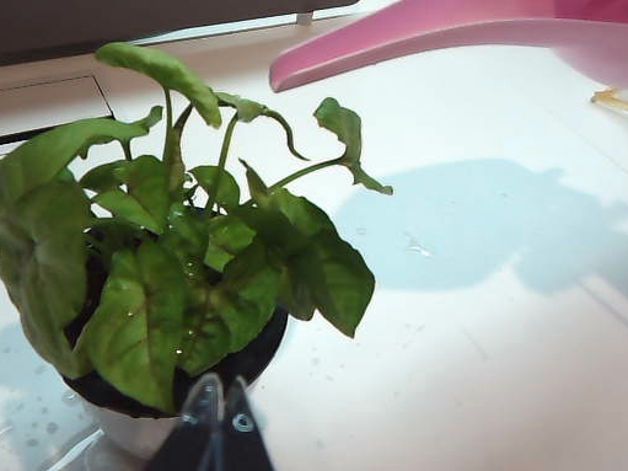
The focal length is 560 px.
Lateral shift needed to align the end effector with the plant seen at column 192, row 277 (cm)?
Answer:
left by 2.7
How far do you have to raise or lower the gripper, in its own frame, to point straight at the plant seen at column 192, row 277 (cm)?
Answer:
down by 6.6
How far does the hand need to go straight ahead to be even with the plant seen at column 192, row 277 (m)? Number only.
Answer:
0.113
